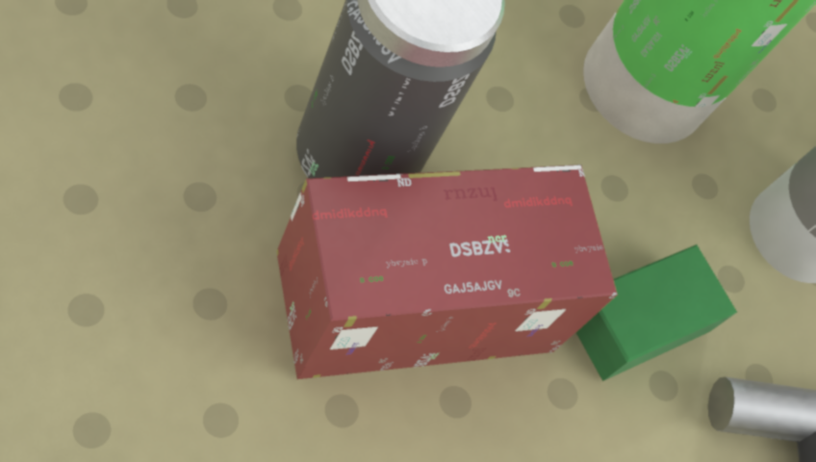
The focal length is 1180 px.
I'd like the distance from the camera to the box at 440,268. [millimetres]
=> 499 mm
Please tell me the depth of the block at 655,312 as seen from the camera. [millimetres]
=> 573 mm
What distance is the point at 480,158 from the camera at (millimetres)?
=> 622 mm
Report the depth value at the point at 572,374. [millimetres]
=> 582 mm
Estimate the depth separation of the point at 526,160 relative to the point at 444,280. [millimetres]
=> 132 mm
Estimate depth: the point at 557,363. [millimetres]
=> 582 mm
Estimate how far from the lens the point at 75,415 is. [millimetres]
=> 510 mm
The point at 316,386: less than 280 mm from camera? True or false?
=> false
